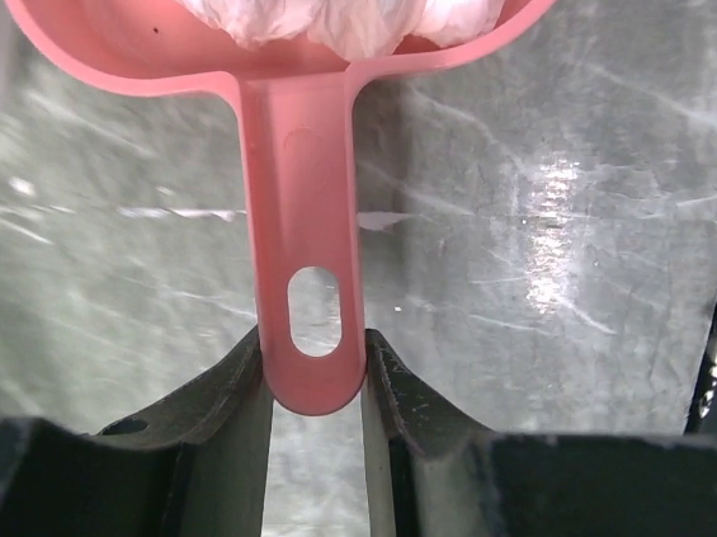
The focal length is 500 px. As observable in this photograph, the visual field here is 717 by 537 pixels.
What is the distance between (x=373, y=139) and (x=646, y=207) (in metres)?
0.090

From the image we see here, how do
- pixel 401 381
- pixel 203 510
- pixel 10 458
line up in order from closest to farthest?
1. pixel 10 458
2. pixel 203 510
3. pixel 401 381

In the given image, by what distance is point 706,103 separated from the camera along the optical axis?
0.491ft

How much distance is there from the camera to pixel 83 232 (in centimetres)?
19.4

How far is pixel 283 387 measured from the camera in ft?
0.403

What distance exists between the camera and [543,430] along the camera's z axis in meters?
0.191

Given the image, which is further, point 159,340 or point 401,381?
point 159,340

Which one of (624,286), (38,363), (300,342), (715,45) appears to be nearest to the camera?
(715,45)

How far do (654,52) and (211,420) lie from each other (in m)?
0.156

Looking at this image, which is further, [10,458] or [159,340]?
[159,340]

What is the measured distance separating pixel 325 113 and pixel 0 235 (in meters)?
0.168

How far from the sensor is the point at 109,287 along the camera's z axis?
20.0 centimetres

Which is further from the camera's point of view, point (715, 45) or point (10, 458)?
point (715, 45)

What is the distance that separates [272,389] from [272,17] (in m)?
0.096

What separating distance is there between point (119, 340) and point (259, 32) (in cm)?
14.2

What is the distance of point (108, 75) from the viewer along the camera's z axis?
11.1 centimetres

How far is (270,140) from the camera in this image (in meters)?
0.115

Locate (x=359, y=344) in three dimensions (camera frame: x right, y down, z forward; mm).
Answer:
(0, 19, 123)

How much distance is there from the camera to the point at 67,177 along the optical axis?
18.7 centimetres

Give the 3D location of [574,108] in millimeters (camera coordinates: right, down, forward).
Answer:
(66, -49, 155)

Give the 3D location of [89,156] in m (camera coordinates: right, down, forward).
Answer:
(-0.101, -0.042, 0.184)

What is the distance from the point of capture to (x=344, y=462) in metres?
0.210

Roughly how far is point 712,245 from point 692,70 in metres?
0.055
